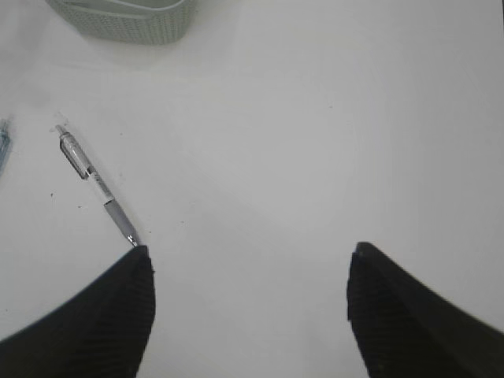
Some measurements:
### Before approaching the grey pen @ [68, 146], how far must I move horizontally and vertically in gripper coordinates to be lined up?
Left: 17.6 centimetres / down: 6.2 centimetres.

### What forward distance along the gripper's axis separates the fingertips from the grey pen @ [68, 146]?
About 27.1 centimetres.

